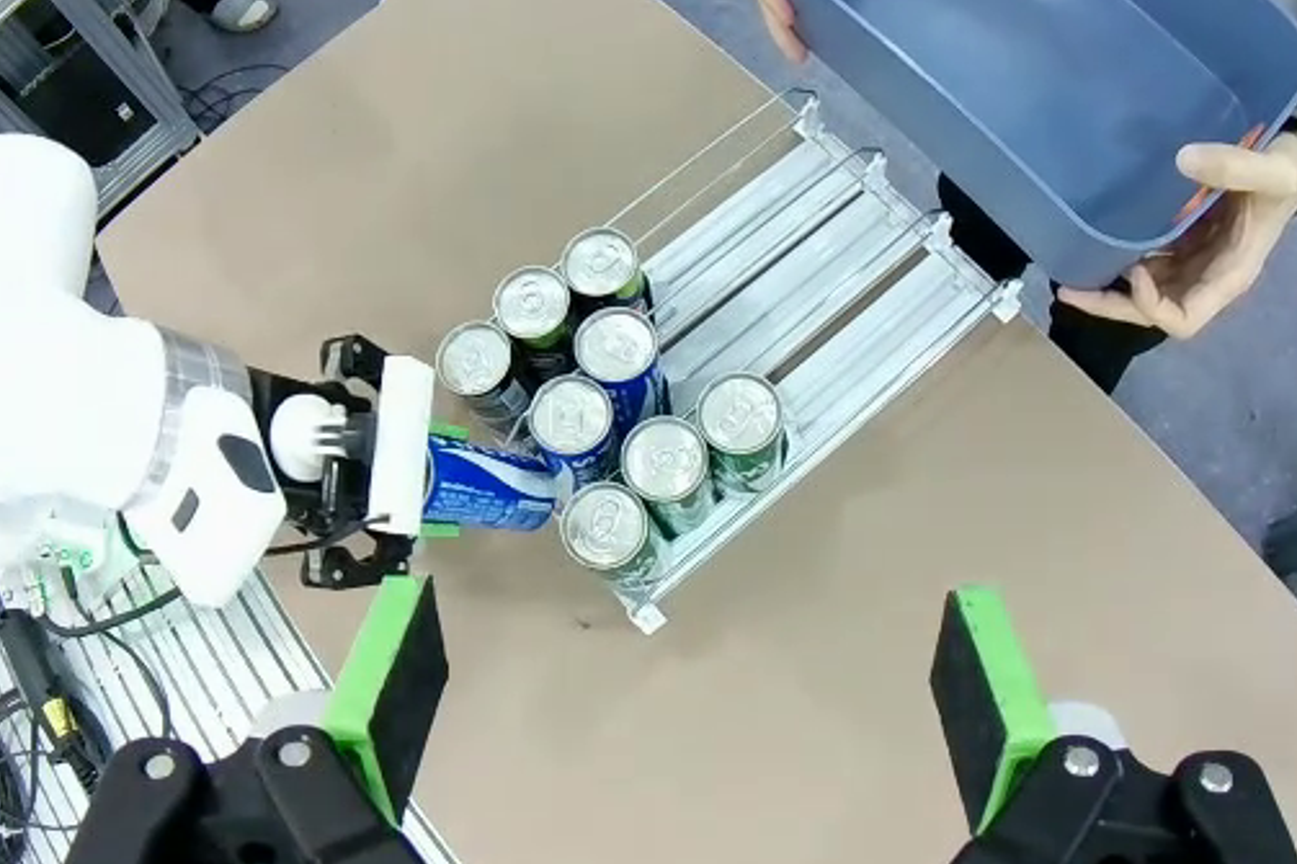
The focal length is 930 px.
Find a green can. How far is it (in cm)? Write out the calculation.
Position in the image: (609, 540)
Opposite edges: (586, 567), (644, 509)
Size in the image = sqrt((644 - 586)^2 + (567 - 509)^2) = 82 px
Actual size ≈ 4.8 cm
Depth = focal length * actual size / size in the image = 930 * 4.8 / 82 = 54.4 cm
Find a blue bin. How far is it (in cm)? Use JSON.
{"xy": [1017, 6], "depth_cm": 55.8}
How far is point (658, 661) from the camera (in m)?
0.636
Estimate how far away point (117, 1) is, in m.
2.006
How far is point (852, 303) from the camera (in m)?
0.714
